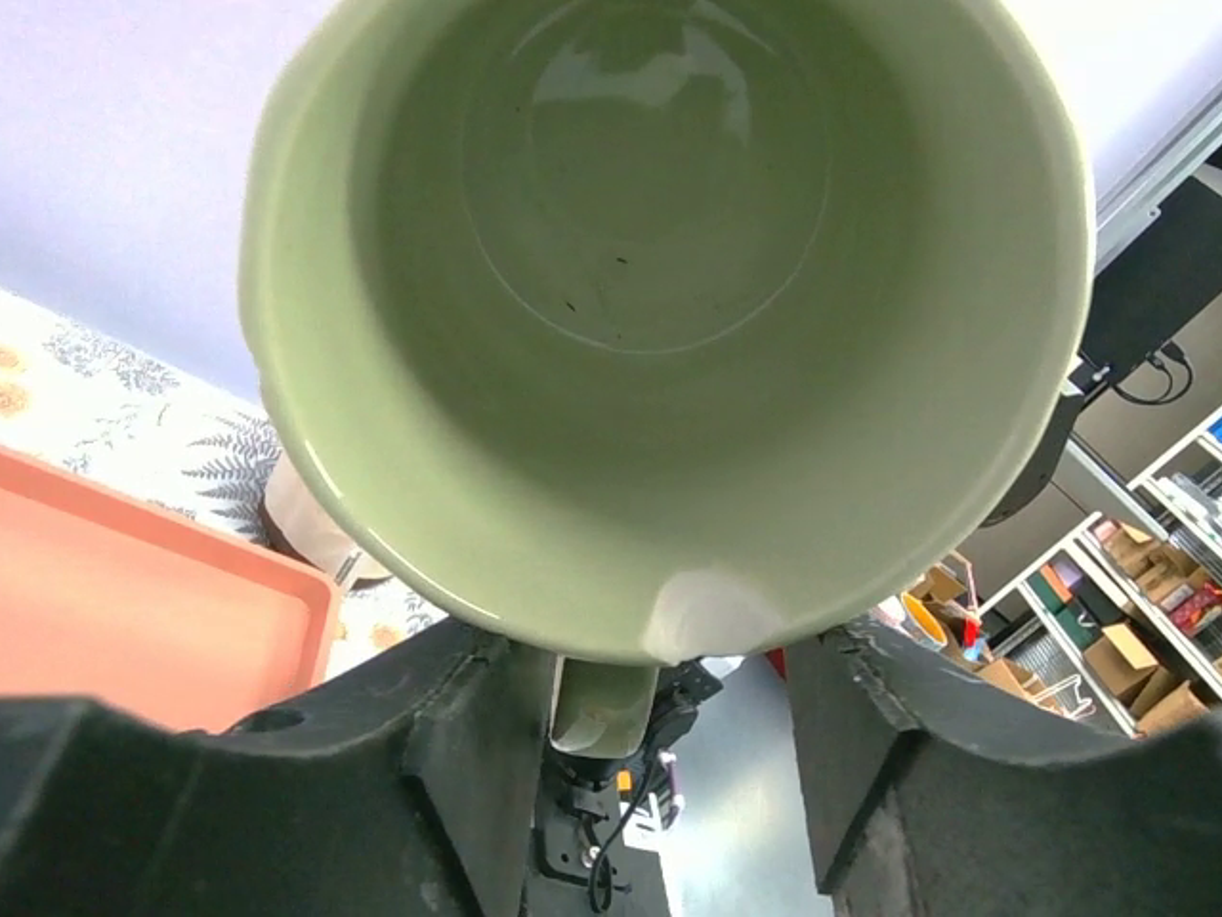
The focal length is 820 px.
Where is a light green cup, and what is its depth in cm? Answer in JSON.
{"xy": [665, 249], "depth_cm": 13.8}
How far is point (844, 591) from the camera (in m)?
0.095
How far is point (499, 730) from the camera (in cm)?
9.7
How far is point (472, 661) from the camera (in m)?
0.092
